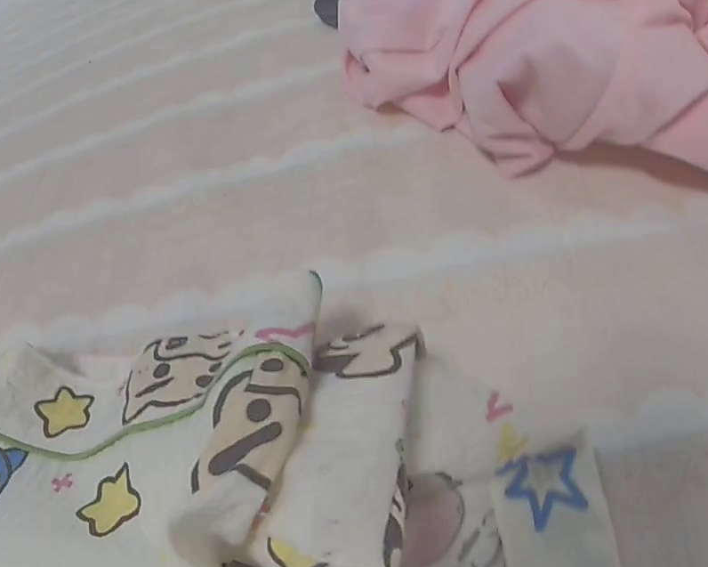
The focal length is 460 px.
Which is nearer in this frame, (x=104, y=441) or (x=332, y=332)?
(x=104, y=441)

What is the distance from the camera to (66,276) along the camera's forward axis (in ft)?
0.644

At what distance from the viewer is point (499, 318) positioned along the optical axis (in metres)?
0.167

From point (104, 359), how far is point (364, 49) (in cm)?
19.6

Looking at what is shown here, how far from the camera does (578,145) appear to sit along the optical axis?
19.3cm

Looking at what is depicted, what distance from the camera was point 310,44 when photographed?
0.296 metres

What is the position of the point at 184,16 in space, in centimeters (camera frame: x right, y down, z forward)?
(-13.8, -24.7, 37.1)

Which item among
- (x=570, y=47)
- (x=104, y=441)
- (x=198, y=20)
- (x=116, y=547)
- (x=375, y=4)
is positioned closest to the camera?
(x=116, y=547)

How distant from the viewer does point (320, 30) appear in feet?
1.003

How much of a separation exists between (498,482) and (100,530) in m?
0.122

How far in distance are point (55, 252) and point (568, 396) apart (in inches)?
9.44

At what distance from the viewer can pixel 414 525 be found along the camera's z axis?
0.128 m

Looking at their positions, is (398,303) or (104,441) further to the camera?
(398,303)

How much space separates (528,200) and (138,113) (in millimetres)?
241

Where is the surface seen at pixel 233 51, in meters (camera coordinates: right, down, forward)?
(-0.077, -0.168, 0.307)

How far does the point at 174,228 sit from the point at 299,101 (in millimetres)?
106

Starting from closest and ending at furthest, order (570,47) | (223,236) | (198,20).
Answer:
(570,47) → (223,236) → (198,20)

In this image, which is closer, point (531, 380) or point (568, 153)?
point (531, 380)

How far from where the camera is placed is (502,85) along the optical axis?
0.599ft

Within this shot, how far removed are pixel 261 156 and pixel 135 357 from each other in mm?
122

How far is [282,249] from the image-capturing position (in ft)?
0.630

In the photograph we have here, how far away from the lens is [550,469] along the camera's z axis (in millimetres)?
130

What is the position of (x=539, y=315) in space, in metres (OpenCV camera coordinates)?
(0.066, 0.010, 0.166)
